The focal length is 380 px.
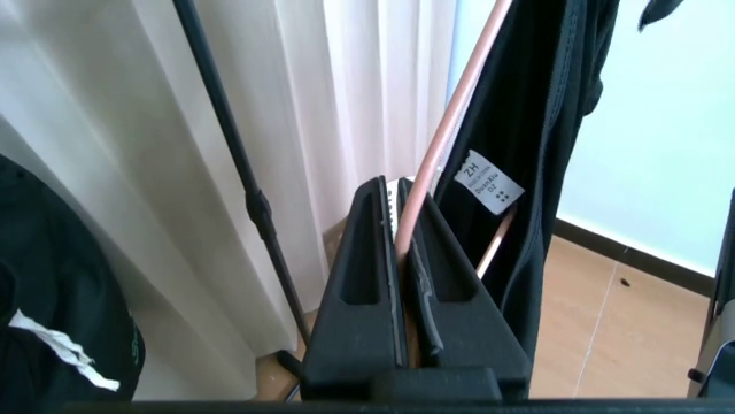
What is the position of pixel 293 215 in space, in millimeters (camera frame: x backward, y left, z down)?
(-955, 182, 21)

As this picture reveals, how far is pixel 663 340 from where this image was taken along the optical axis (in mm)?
1176

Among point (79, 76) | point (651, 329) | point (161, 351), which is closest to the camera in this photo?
point (79, 76)

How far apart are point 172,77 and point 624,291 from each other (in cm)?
150.6

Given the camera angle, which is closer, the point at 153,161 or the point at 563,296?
the point at 153,161

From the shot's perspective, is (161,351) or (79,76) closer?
(79,76)

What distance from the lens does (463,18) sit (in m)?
1.024

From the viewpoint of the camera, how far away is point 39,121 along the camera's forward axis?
0.465 metres

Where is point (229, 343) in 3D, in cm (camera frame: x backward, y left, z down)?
(-95.6, 34.8, 34.8)

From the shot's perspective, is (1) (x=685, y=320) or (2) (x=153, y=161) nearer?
(2) (x=153, y=161)

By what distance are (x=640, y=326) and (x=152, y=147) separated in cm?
147.6

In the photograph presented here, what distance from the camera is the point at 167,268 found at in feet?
2.299

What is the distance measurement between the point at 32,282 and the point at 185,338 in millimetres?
456

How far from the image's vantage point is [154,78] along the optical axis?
557mm

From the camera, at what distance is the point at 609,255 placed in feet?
4.625

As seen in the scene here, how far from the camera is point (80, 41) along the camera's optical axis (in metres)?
0.472

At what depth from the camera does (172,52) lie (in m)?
0.557

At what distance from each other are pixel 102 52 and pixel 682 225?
61.56 inches

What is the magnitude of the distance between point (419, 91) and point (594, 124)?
58.3 centimetres

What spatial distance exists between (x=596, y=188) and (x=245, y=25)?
1228 mm

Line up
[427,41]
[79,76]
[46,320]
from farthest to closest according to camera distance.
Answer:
[427,41] > [79,76] > [46,320]

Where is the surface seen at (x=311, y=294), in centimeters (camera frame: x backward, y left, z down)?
(-120.8, 17.1, 28.2)

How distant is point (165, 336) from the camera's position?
0.757 m
